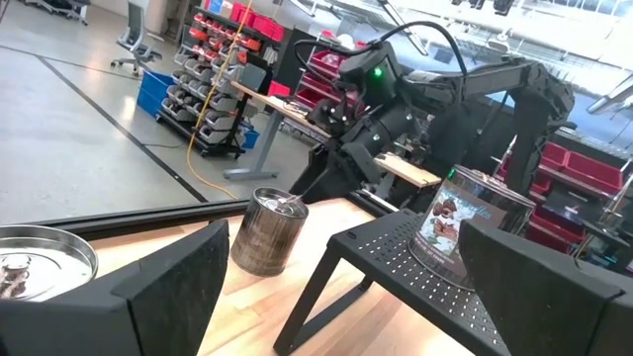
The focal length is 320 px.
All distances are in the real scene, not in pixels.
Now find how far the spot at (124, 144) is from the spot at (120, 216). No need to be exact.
114 inches
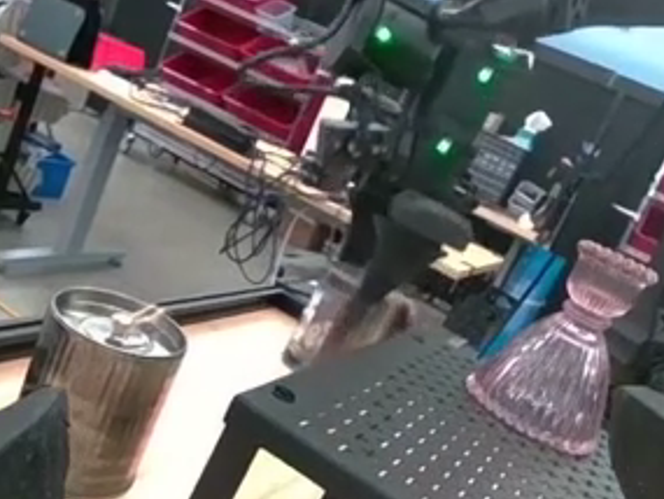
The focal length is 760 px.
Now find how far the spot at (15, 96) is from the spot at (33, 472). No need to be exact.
140 inches
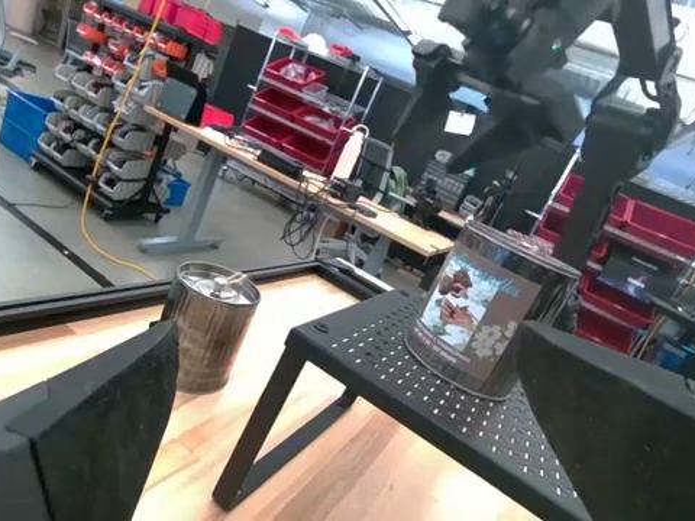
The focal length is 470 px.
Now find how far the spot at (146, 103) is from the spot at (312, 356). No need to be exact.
123 inches
